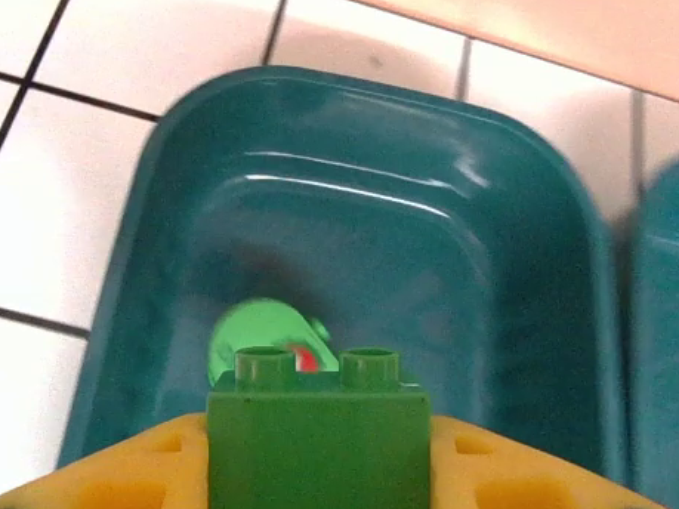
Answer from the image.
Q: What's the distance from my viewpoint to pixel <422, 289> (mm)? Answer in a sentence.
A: The range from the camera to pixel <422, 289> is 258 mm.
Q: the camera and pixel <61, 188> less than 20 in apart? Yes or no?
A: yes
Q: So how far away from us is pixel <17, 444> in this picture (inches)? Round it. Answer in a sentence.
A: The range from the camera to pixel <17, 444> is 8 in.
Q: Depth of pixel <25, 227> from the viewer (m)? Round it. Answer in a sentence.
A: From where the picture was taken, pixel <25, 227> is about 0.23 m away.
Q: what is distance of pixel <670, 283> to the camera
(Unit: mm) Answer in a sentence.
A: Measured from the camera, pixel <670, 283> is 289 mm away.
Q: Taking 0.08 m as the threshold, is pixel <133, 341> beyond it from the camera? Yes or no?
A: yes
